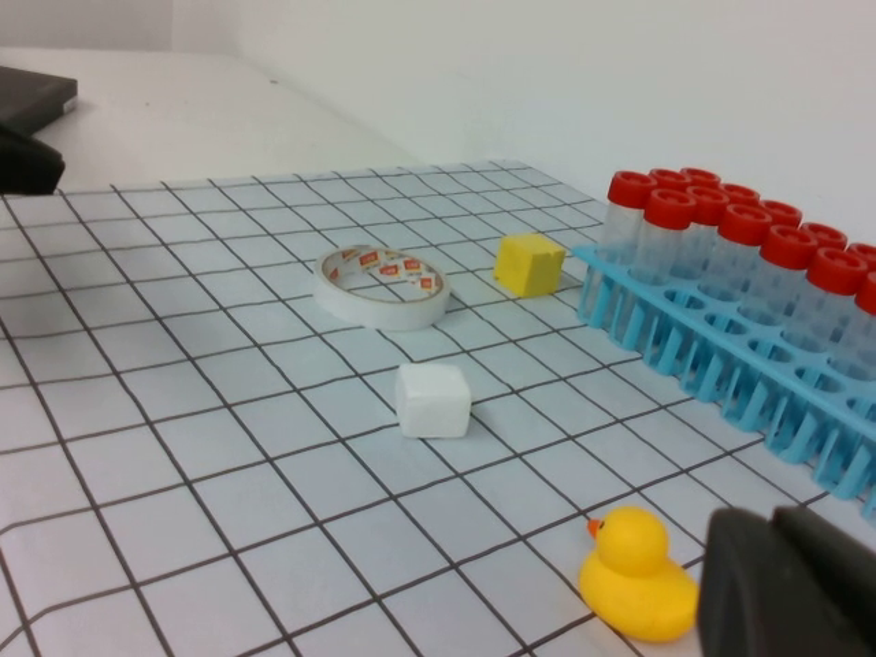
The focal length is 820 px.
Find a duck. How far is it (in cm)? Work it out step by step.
Position in the image: (637, 574)
Edge pixels: (588, 604), (671, 559)
Apparent size = √((671 − 588)² + (604 − 559)²) = 94 px
Real size ≈ 3.8 cm
Depth = focal length × real size / apparent size = 820 × 3.8 / 94 = 33.1 cm
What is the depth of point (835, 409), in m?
0.415
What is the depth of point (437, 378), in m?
0.436
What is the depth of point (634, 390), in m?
0.507
